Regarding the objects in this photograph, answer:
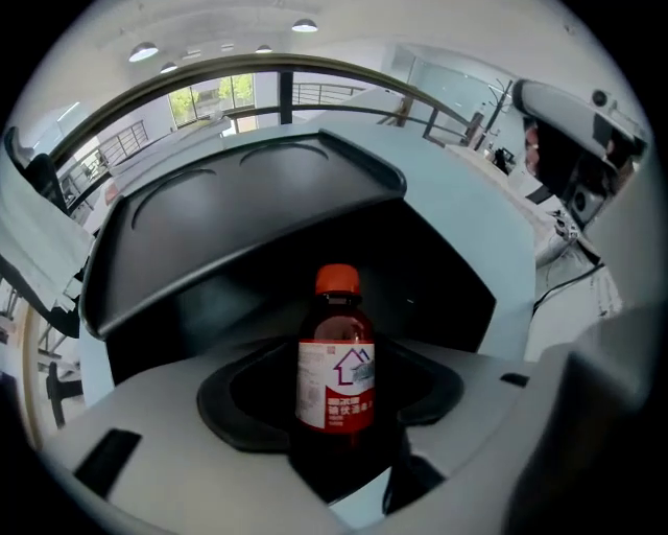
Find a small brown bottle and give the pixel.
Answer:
(337,366)

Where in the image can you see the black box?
[241,208]

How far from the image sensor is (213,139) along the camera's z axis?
273mm
